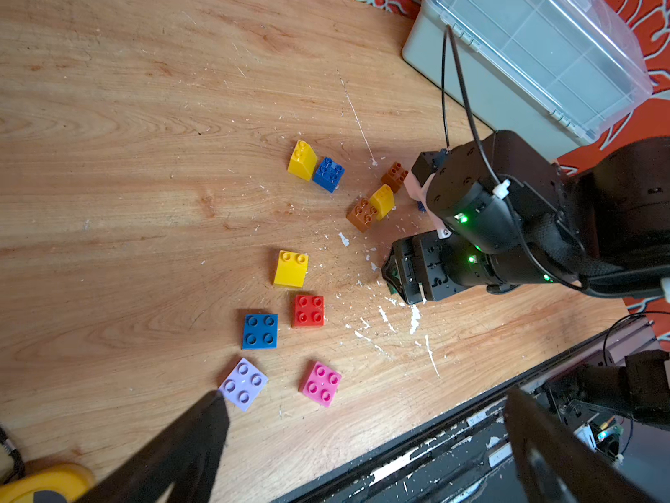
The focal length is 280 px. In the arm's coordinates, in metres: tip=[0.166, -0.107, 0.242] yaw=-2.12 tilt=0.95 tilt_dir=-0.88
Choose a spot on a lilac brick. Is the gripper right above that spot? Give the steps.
Lilac brick: at (244, 385)
Where the gripper would land: (270, 382)
Offset right in the image ≈ -0.026 m
Offset up in the image ≈ 0.000 m
Image right, in the arm's axes = (cos(yaw), sin(yaw)) = (cos(-2.12), sin(-2.12)) = (-0.522, -0.853)
Image up, in the arm's axes = (-sin(yaw), cos(yaw)) = (0.853, -0.522)
Move = offset right × image right + offset up × image up = -0.026 × (-0.522, -0.853) + 0.000 × (0.853, -0.522) = (0.014, 0.022) m
New position = tip + move = (0.166, -0.107) + (0.014, 0.022) = (0.180, -0.085) m
Distance to move = √(0.014² + 0.022²) = 0.026 m
Lined up (within 0.02 m)? 0.026 ≥ 0.02, so no
